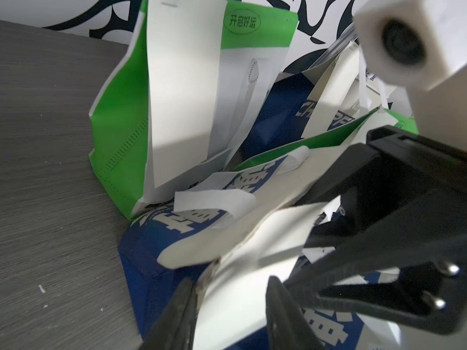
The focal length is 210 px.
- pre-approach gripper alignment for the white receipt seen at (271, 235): right by 2.5 centimeters, up by 0.4 centimeters
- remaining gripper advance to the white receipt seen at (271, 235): 2.9 centimeters
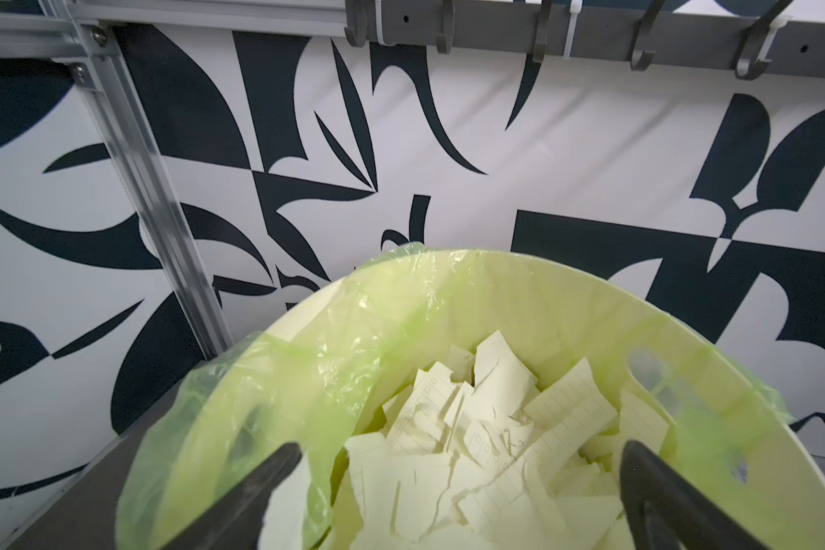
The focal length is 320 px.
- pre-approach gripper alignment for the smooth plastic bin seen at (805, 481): right by 14.6 centimeters, down by 4.5 centimeters
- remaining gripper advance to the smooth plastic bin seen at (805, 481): 2.2 centimeters
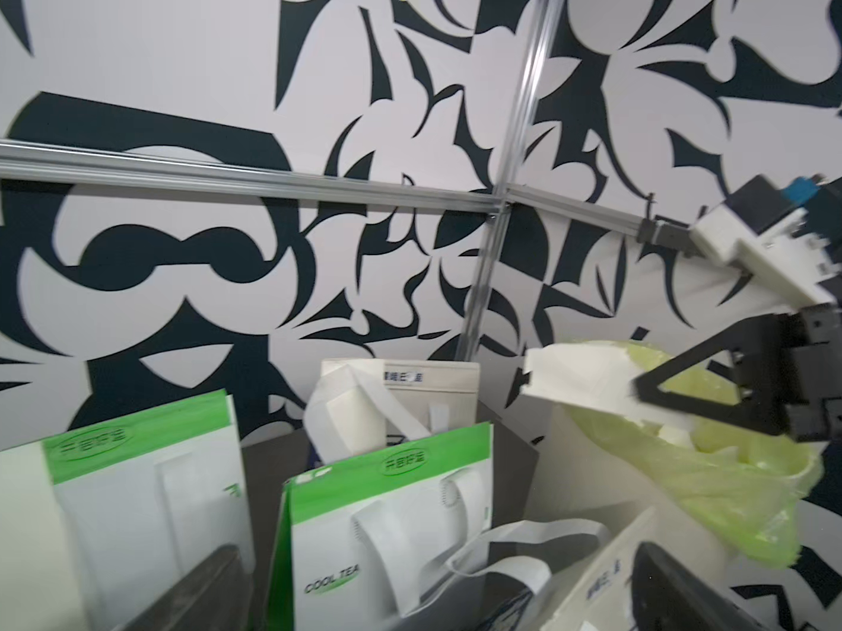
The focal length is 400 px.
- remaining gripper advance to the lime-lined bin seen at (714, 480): 20.3 centimeters
